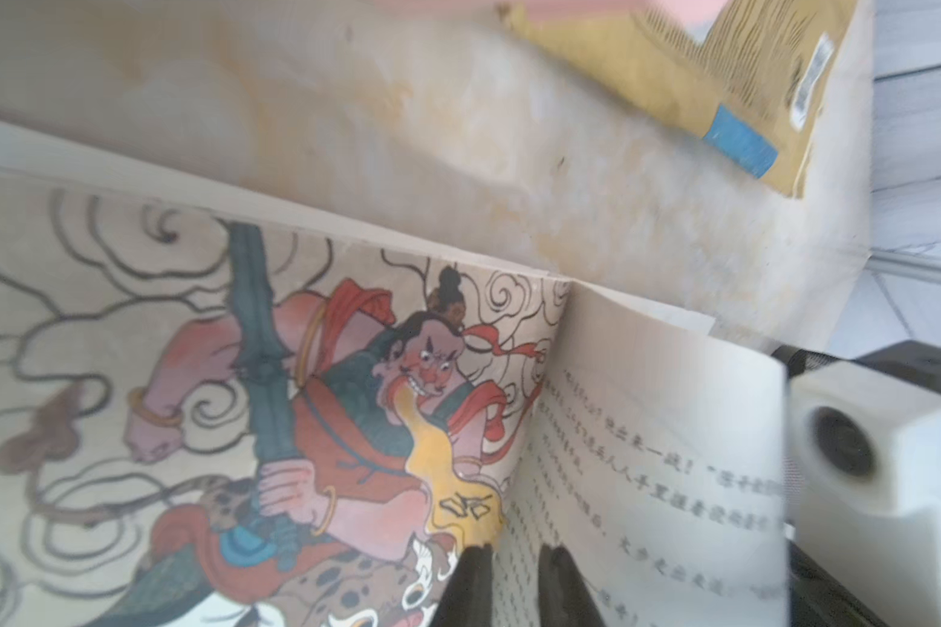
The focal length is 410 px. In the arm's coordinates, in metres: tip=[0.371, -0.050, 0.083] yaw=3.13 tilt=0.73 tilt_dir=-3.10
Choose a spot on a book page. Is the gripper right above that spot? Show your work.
Book page: pixel (246, 402)
Spot straight below the gripper: (375, 416)
Offset right in the image ≈ -0.034 m
Offset up in the image ≈ 0.021 m
Image right, in the arm's axes = (cos(yaw), sin(yaw)) = (cos(3.13), sin(3.13)) = (-1.000, 0.012)
Image up, in the arm's axes = (-sin(yaw), cos(yaw)) = (-0.012, -1.000)
Move = offset right × image right + offset up × image up = -0.034 × (-1.000, 0.012) + 0.021 × (-0.012, -1.000) = (0.034, -0.021) m
Target = tip + move = (0.371, -0.050) + (0.034, -0.021) = (0.405, -0.071) m
Length of the move = √(0.034² + (-0.021)²) = 0.040 m
Lined up (within 0.02 m)? 0.040 ≥ 0.02, so no
